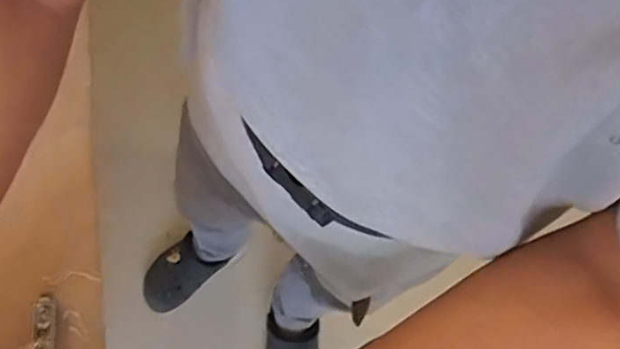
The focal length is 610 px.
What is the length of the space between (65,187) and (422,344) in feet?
1.085

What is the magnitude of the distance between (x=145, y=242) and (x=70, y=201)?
77.5cm

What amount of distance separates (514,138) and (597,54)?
0.056 meters

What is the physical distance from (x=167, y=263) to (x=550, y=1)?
43.80 inches

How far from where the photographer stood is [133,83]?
1077 millimetres

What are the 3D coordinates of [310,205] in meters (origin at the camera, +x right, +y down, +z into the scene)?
(-0.001, 0.020, 0.393)

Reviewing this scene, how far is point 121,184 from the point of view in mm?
1156

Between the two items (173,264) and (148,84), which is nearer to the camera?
(148,84)

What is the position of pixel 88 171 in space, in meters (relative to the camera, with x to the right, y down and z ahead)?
(-0.201, -0.003, 0.529)

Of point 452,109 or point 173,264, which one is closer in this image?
point 452,109

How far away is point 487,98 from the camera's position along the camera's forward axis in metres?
0.257

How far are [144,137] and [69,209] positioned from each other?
65.9cm

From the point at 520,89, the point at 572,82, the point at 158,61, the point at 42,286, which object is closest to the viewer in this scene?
the point at 572,82

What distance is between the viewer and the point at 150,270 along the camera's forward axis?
49.49 inches

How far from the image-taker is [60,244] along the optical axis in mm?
502

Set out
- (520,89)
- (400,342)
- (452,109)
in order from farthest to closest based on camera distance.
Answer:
(400,342) > (452,109) > (520,89)

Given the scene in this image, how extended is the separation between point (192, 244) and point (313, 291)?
1.331 feet

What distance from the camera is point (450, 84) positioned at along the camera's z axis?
26.7cm

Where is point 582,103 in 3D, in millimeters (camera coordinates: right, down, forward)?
(90, -24, 219)

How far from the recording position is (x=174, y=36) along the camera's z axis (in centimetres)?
111.2

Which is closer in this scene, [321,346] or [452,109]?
[452,109]

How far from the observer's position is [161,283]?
4.017ft

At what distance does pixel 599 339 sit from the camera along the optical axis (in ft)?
1.087
